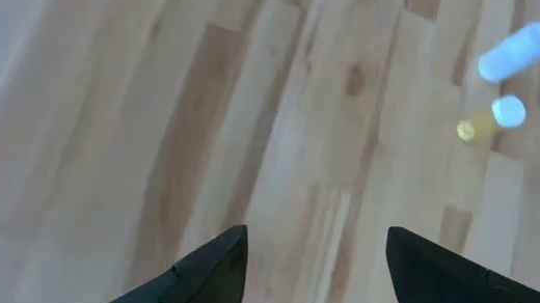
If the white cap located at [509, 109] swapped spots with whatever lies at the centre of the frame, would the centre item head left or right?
right
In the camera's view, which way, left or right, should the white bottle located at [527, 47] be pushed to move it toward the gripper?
left
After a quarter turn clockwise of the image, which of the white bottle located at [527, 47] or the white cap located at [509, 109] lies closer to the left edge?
the white cap
